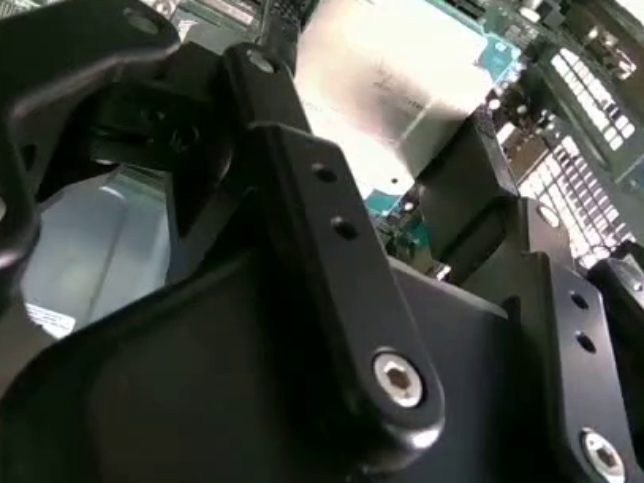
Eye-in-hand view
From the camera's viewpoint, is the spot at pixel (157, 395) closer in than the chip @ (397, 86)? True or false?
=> True
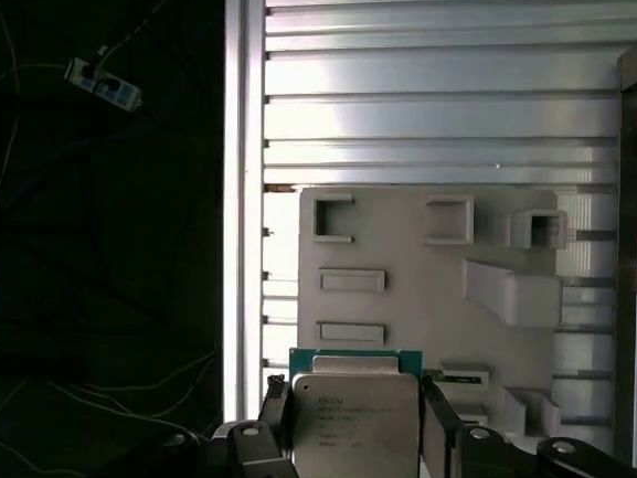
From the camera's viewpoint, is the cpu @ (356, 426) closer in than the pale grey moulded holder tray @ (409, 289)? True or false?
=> True
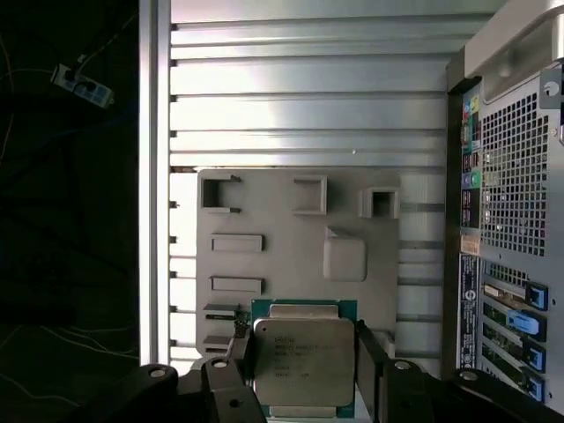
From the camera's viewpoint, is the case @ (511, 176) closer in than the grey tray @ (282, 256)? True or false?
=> True
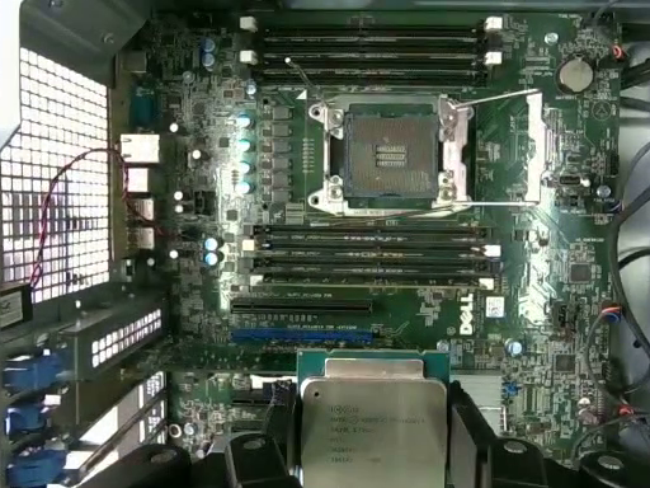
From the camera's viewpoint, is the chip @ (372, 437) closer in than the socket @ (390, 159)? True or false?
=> True
